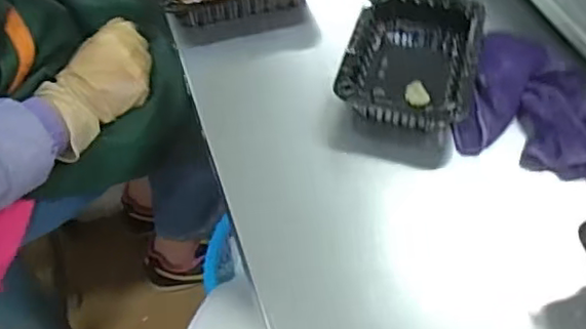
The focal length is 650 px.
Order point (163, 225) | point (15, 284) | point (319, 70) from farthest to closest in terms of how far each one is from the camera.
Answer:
point (163, 225) > point (15, 284) > point (319, 70)

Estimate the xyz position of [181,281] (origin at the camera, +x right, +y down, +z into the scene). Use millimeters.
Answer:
(-178, 187, 1046)

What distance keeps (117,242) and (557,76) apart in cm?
71.8

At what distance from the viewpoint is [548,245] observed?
550mm

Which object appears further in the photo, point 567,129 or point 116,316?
point 116,316

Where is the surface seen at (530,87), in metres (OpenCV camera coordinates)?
(0.229, -0.075, 0.633)

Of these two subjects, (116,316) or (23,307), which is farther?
(116,316)

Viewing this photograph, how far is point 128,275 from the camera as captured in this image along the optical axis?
1053 millimetres

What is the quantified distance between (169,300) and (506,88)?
64.4 centimetres

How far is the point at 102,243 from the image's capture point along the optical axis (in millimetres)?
1051

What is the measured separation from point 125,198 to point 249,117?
1.634ft

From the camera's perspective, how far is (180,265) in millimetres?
1031

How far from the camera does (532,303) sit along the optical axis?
1.683 ft

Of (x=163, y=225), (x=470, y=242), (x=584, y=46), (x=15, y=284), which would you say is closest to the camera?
(x=470, y=242)

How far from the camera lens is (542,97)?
62.8 cm

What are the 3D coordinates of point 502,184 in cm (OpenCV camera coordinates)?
(18.9, 1.8, 59.0)

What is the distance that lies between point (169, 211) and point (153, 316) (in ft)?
0.639

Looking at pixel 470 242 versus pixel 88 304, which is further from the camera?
pixel 88 304

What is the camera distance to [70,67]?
662 millimetres

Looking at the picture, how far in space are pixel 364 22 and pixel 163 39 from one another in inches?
9.13

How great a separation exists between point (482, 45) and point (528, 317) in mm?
278

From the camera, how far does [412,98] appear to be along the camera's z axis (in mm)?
640

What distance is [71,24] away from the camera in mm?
739
